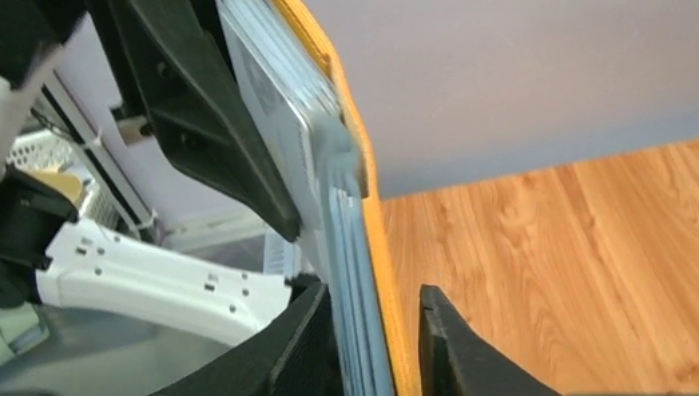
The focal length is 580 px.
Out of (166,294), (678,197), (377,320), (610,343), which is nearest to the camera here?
(377,320)

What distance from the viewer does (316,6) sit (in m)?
0.641

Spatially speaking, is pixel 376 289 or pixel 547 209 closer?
pixel 376 289

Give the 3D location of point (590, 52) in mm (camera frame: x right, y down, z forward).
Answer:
(294, -177, 685)

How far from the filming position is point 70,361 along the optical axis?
0.706m

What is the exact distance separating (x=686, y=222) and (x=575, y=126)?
19.5cm

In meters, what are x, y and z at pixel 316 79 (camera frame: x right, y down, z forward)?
(-0.007, -0.027, 0.135)

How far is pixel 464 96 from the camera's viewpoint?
2.371 feet

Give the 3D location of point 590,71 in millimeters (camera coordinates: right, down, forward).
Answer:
(302, -158, 701)

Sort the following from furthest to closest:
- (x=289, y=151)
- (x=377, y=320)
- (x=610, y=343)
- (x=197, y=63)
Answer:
(x=610, y=343) > (x=197, y=63) > (x=289, y=151) > (x=377, y=320)

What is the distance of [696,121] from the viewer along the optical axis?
0.753 m

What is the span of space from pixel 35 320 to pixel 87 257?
332 millimetres

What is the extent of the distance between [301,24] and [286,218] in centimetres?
6.5

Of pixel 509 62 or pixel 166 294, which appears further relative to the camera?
pixel 509 62

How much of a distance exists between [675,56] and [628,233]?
0.238 m

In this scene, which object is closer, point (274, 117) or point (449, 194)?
point (274, 117)

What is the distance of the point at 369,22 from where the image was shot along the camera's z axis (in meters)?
0.655

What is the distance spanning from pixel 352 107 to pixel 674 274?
1.923 ft

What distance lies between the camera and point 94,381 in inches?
26.54

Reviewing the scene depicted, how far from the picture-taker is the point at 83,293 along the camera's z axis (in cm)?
47.2

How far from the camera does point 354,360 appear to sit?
11.2cm

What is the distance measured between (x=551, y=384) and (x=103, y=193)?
0.594 m

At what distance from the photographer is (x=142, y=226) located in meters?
0.803
